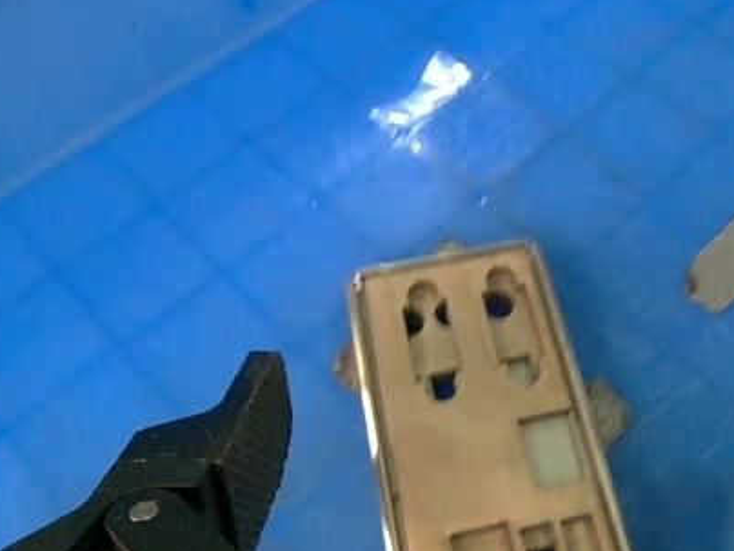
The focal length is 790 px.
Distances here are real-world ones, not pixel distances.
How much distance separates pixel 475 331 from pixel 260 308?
0.198ft

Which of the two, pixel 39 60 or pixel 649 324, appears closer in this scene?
pixel 649 324

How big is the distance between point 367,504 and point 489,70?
13.7 centimetres

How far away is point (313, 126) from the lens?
0.24 meters

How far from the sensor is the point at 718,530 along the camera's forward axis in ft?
0.52

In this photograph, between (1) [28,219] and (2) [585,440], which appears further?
(1) [28,219]

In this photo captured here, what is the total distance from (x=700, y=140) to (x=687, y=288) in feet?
0.17

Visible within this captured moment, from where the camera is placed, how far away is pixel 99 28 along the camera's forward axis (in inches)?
9.19

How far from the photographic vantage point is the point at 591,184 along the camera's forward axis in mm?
214

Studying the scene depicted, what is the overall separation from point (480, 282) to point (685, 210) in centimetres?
6.6

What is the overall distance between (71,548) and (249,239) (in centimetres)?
12.4

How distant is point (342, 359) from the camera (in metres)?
0.20

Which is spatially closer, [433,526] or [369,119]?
[433,526]

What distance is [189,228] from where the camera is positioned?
0.23 m

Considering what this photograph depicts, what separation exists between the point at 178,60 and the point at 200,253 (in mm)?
69

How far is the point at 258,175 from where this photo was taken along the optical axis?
0.23 metres

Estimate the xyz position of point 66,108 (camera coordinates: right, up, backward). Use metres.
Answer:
(-0.083, 0.047, -0.240)

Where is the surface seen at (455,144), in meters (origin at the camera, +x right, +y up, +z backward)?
(0.026, 0.038, -0.229)

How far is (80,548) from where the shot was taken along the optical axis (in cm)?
10.7

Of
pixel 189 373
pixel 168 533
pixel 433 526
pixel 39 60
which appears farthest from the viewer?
pixel 39 60

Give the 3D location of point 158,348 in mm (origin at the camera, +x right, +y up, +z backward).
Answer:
(-51, -19, -207)

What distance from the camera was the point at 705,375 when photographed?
0.585 feet

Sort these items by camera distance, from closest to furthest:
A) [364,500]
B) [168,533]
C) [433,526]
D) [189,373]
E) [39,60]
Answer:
[168,533] → [433,526] → [364,500] → [189,373] → [39,60]
